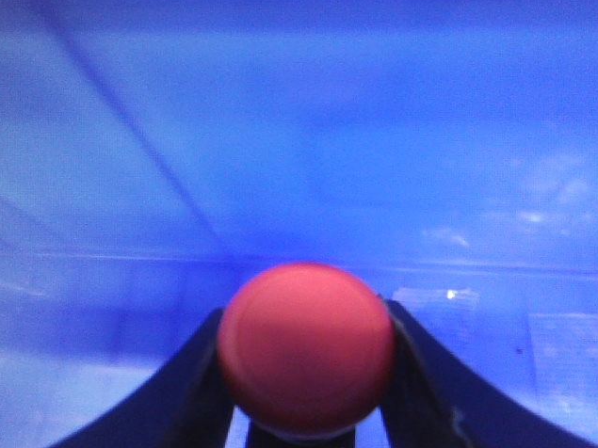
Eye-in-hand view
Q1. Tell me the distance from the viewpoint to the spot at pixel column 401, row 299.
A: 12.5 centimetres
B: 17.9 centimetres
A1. B: 17.9 centimetres

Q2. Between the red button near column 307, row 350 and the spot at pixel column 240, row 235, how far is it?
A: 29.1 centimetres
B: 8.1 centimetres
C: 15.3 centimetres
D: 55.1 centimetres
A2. B: 8.1 centimetres

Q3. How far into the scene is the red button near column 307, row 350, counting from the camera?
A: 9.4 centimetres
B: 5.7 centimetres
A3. A: 9.4 centimetres

